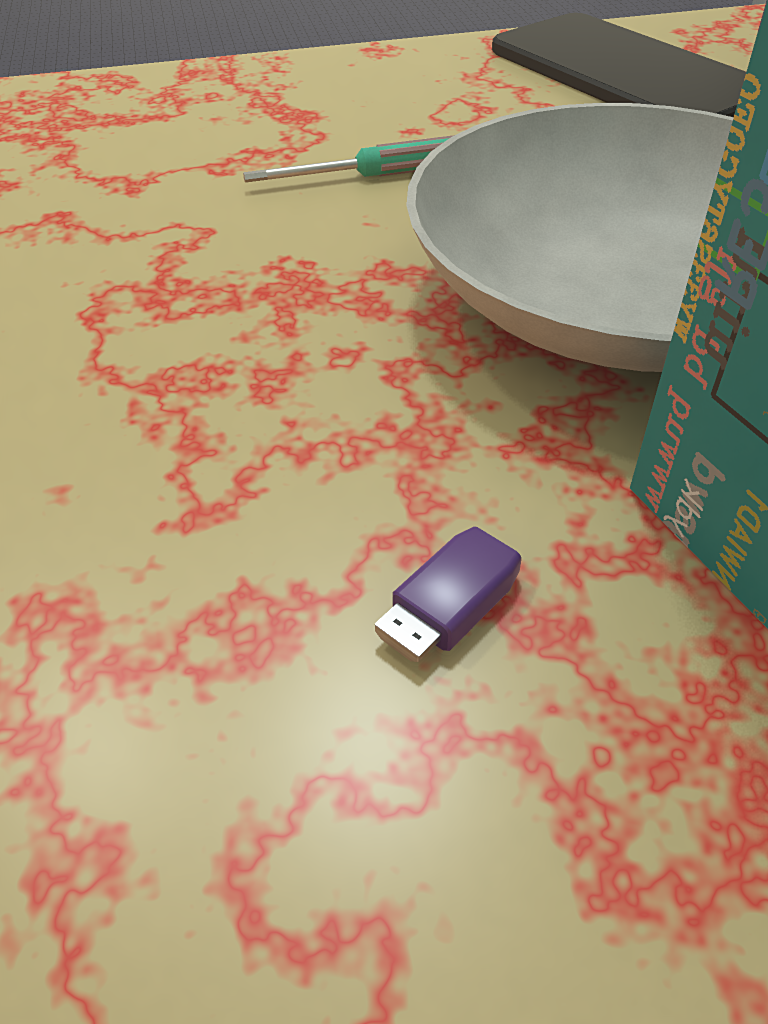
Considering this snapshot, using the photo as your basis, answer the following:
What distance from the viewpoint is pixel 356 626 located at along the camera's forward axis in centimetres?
21.6

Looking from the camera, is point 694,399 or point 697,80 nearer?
point 694,399

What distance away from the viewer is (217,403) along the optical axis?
0.277 meters

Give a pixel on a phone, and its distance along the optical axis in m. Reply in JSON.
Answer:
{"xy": [621, 64], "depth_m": 0.450}

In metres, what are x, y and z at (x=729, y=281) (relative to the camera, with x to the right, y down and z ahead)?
(0.075, -0.050, 0.186)

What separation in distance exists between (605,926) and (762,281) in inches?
5.29

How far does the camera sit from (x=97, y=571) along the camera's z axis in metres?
0.230

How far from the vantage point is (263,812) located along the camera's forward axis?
183 mm

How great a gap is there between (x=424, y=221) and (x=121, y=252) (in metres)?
0.129

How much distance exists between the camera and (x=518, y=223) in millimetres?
336

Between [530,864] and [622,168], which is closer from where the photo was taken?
[530,864]

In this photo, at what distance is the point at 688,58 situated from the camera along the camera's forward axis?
455 millimetres

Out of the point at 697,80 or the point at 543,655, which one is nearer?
the point at 543,655

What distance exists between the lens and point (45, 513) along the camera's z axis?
24.5cm

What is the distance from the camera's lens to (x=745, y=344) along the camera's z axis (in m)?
0.188

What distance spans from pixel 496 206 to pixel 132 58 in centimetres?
281.7

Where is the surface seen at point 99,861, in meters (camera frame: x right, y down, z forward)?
(-0.059, 0.072, 0.177)

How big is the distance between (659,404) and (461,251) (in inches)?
4.71
